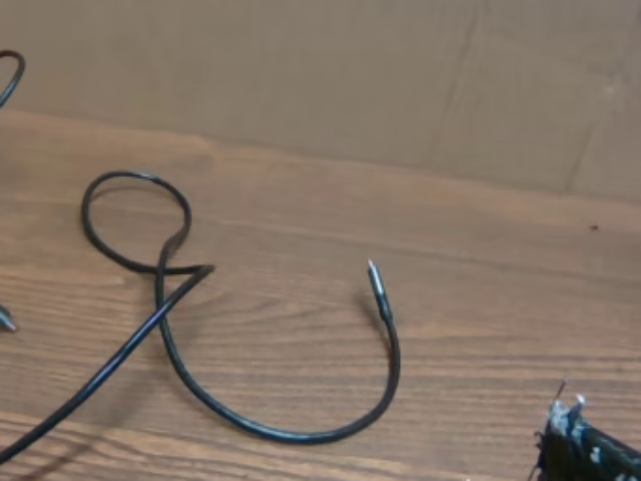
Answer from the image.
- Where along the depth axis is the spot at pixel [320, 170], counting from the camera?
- 58.9 centimeters, roughly.
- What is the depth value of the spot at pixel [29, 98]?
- 58.2 centimeters.
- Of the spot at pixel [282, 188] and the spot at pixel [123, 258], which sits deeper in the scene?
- The spot at pixel [282, 188] sits farther back.
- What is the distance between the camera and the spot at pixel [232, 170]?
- Close to 55.4 centimeters.
